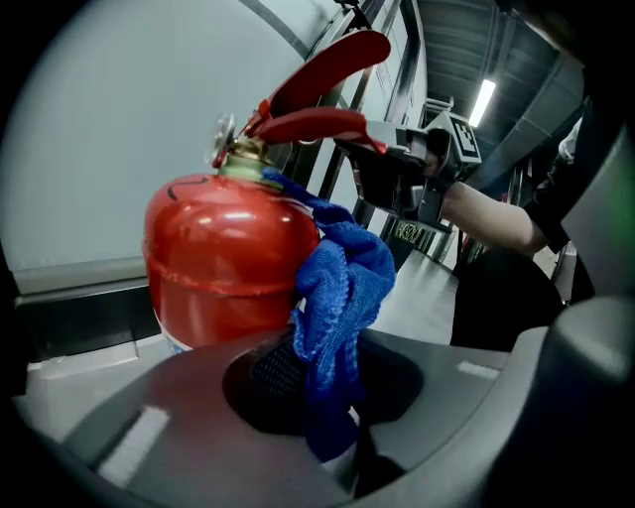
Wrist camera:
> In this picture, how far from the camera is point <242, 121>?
Roughly 9.8 in.
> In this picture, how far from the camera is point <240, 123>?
Roughly 9.8 in.
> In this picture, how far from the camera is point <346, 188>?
Roughly 31.7 in.
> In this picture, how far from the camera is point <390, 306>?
Roughly 33.6 in.
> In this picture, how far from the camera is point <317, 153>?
Roughly 18.7 in.
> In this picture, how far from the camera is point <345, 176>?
Roughly 28.9 in.
